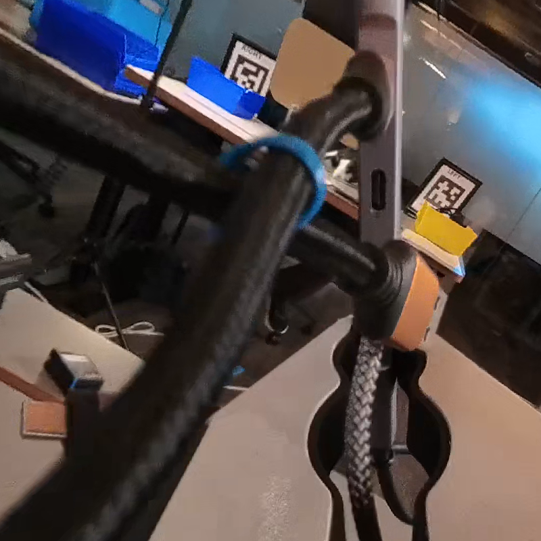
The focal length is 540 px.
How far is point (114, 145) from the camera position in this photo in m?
0.080

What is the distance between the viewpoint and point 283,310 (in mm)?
2648

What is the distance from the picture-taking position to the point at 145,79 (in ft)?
6.202

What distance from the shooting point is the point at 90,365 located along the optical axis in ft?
2.281

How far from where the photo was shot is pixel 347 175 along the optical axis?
7.110ft

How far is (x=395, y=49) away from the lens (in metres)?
0.113

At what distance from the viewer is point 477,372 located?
10.2 cm

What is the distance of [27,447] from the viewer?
0.565 m
